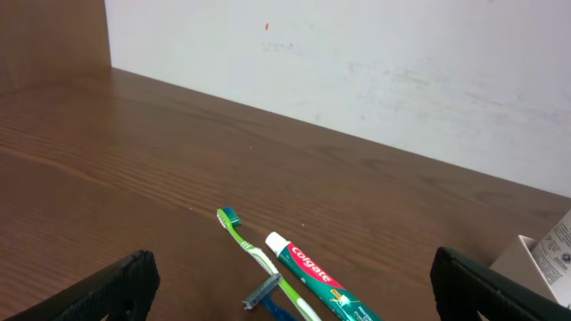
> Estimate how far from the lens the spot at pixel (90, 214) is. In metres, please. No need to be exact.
0.31 m
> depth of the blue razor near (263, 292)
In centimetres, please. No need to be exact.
25 cm
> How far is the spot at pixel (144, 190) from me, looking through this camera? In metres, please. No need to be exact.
0.35 m
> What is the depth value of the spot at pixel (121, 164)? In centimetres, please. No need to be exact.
39 cm
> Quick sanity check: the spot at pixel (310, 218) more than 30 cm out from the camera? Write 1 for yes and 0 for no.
1
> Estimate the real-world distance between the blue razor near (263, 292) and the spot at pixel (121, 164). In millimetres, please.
266 mm
